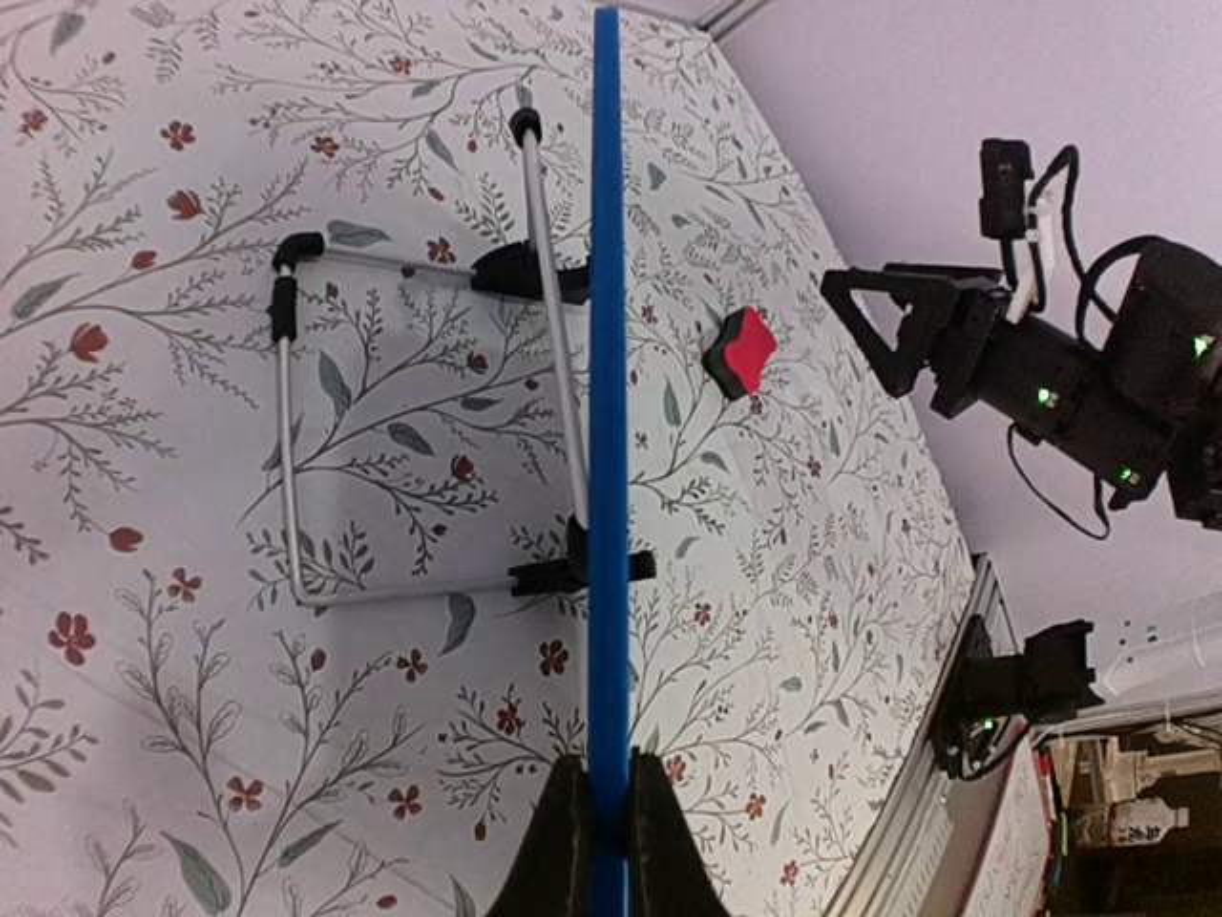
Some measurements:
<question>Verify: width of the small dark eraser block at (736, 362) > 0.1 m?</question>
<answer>No</answer>
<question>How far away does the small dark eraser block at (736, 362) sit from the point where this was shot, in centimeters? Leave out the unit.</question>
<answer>41.1</answer>
